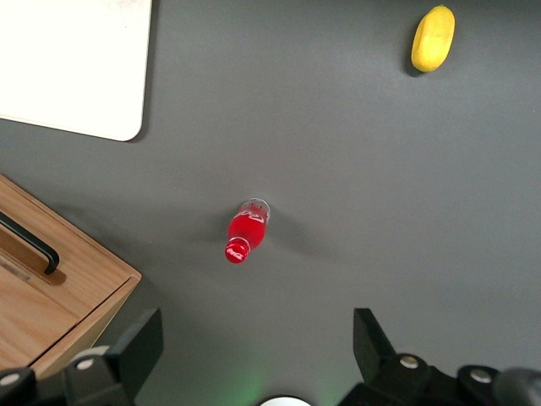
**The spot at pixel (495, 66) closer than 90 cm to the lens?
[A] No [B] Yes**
B

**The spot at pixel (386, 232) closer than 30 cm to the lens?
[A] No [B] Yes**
A

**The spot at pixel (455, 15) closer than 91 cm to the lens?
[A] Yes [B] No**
A

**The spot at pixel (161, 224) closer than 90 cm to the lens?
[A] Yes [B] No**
A

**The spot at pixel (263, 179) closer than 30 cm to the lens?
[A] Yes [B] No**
B

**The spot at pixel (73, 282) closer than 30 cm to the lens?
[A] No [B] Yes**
A

